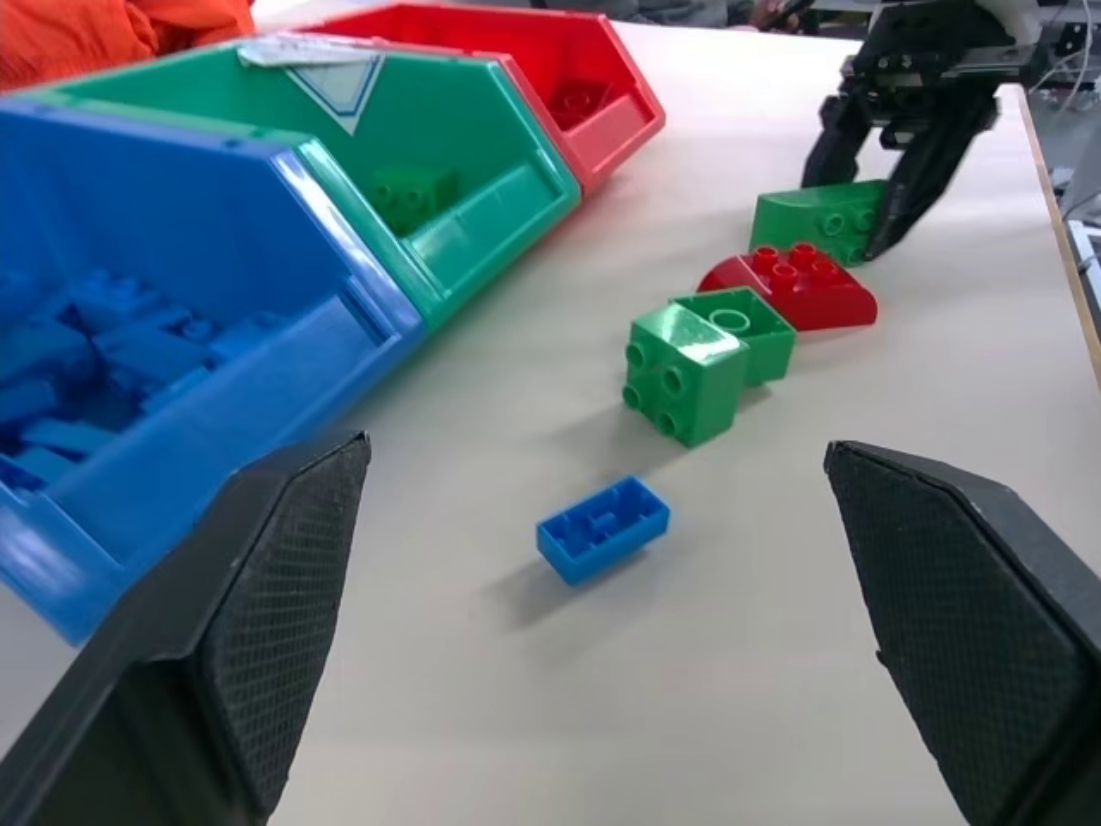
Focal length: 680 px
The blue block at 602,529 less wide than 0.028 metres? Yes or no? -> yes
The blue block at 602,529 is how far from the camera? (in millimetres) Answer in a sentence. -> The distance between the lens and the blue block at 602,529 is 172 millimetres.
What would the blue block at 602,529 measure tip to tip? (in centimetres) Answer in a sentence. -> Based on the photo, the length of the blue block at 602,529 is estimated at 3 centimetres.
